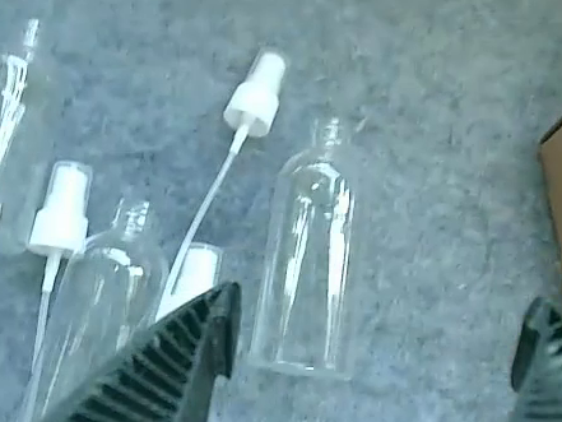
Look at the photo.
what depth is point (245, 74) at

0.293 metres from the camera.

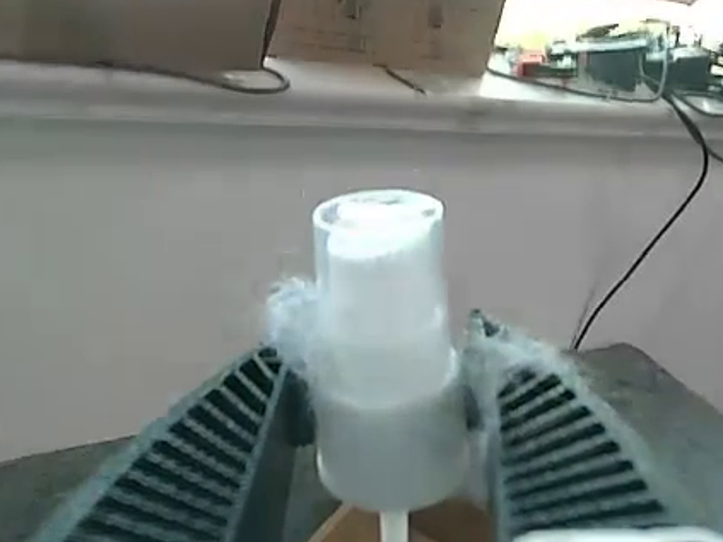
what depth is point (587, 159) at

0.661 metres from the camera.

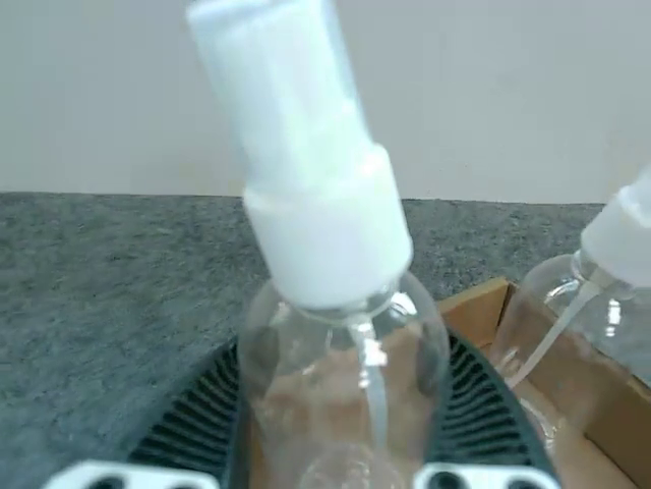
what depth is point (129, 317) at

0.243 metres from the camera.

